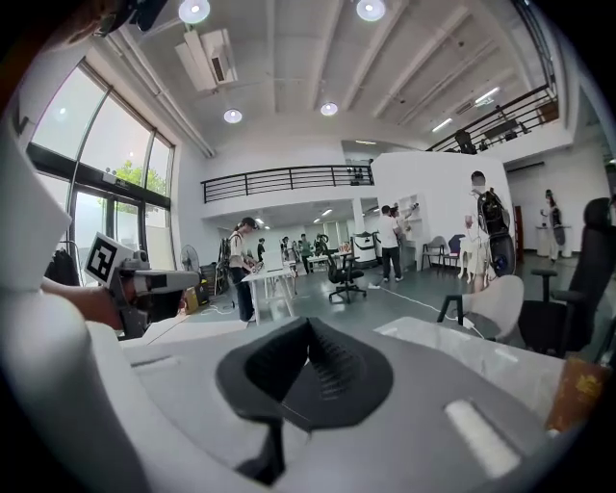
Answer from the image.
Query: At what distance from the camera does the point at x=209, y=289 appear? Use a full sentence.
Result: The estimated depth of the point at x=209, y=289 from the camera is 135.8 inches.
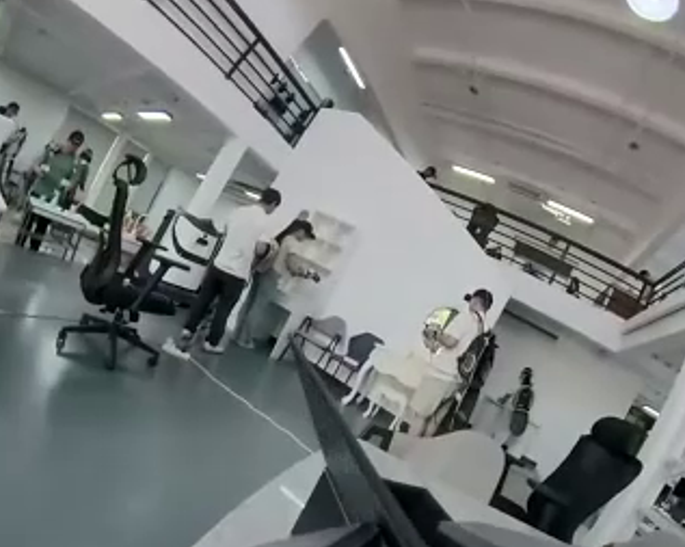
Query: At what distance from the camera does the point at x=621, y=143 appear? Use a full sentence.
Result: The estimated depth of the point at x=621, y=143 from the camera is 196.3 inches.
